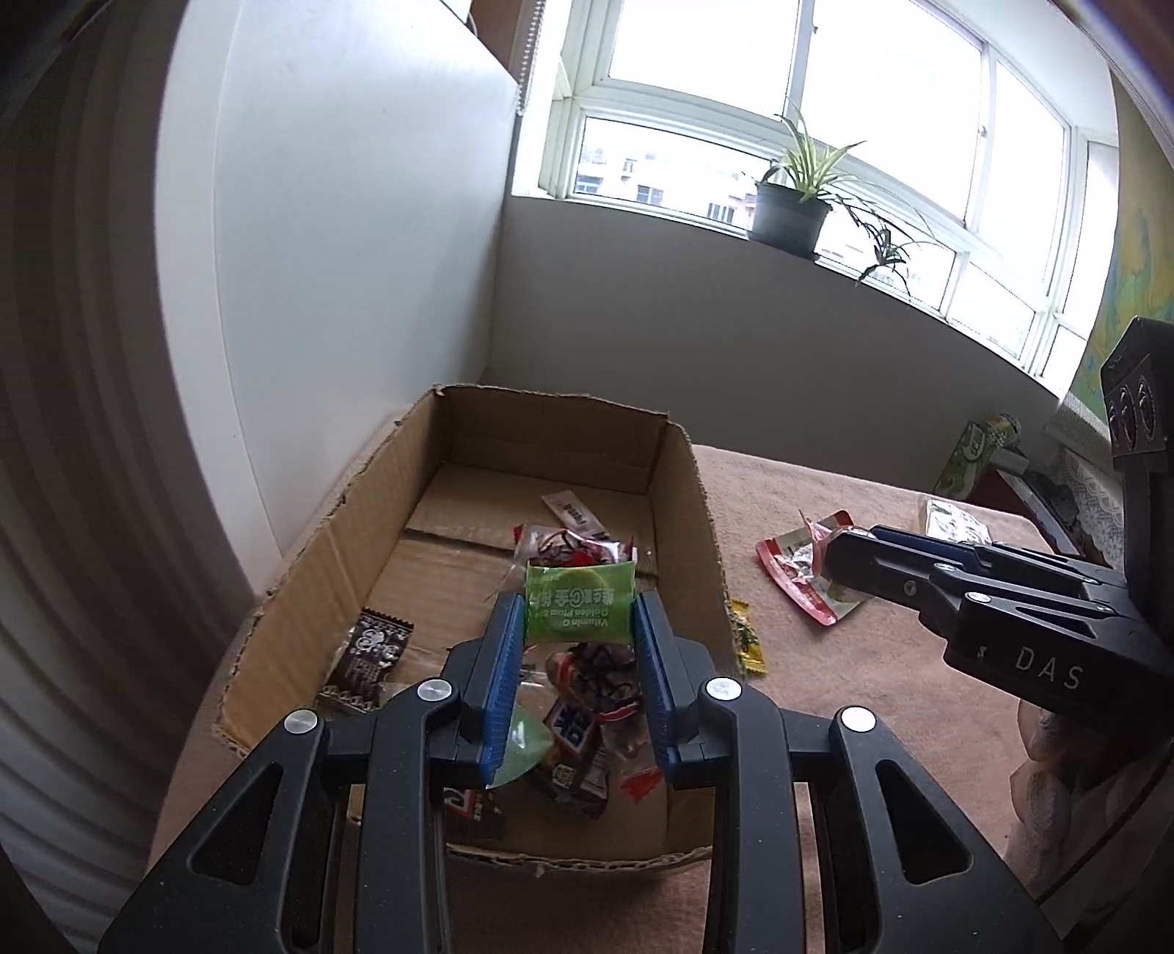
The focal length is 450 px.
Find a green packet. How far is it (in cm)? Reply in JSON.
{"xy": [572, 604], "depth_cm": 11.9}
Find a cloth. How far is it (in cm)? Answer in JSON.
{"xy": [878, 660], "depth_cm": 22.4}
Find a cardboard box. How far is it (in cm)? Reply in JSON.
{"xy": [413, 538], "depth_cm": 25.2}
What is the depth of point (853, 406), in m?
0.798
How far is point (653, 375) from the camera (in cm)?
79.5
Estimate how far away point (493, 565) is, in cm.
24.5
